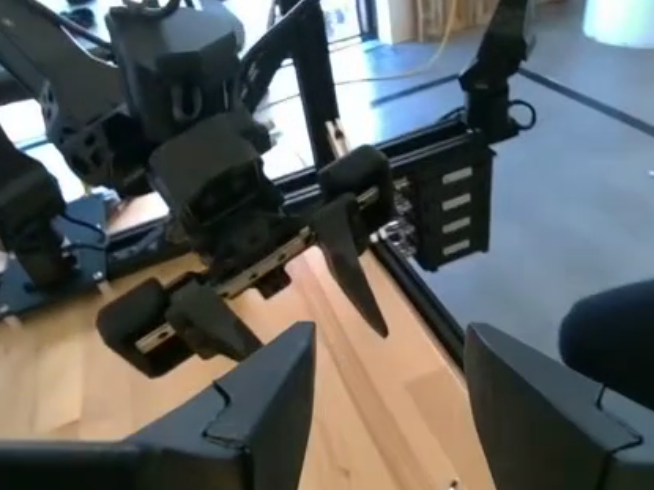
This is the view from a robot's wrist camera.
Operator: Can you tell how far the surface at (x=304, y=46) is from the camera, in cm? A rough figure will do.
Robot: It's roughly 54cm from the lens.
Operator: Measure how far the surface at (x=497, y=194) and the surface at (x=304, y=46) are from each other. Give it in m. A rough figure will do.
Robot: Roughly 1.56m in a straight line.
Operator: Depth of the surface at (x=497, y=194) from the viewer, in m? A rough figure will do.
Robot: Around 1.94m.
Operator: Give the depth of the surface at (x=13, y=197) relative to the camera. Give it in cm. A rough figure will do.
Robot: About 52cm from the camera.
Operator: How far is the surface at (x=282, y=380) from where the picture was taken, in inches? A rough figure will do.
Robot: It's about 3in away.
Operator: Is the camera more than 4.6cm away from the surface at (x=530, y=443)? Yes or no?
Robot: yes
